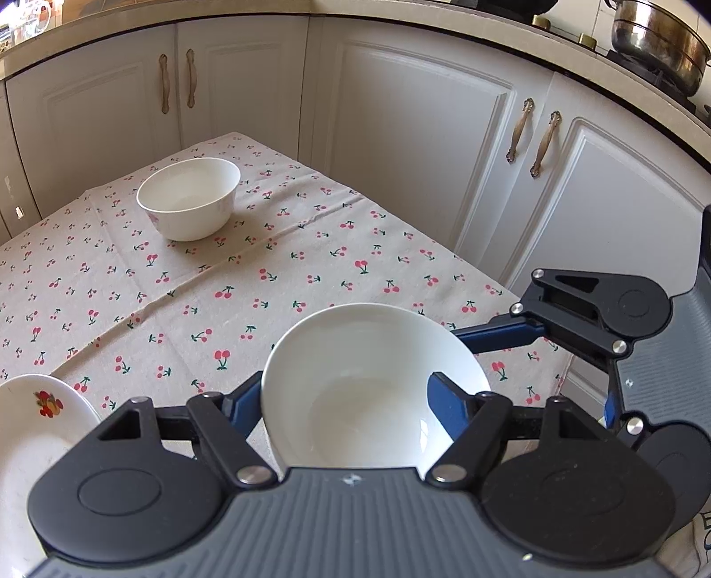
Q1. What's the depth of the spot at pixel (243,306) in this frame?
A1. 26 centimetres.

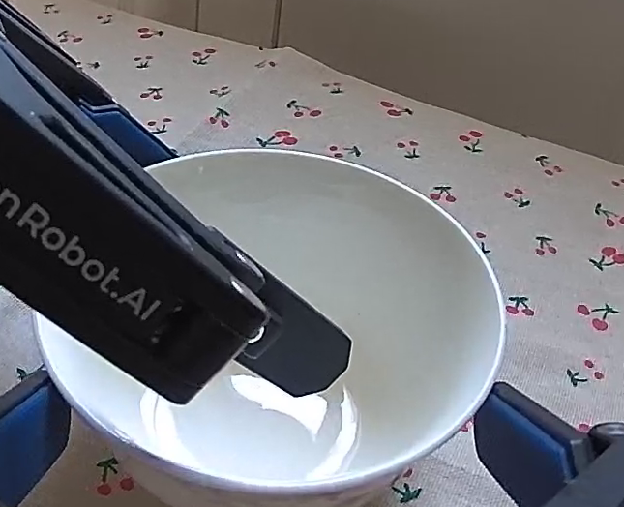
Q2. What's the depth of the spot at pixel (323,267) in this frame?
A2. 19 centimetres.

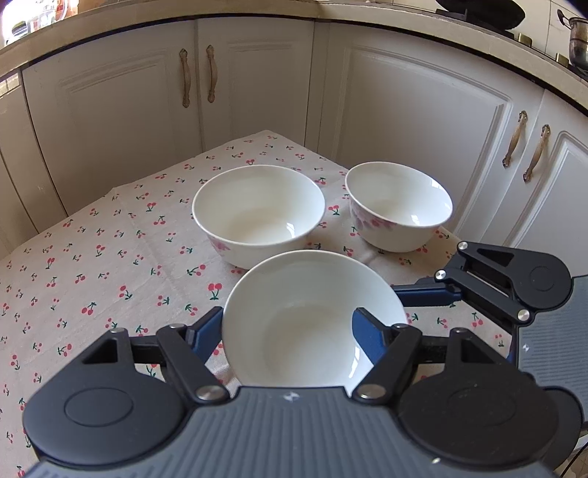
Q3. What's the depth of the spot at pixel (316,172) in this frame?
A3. 36 centimetres.

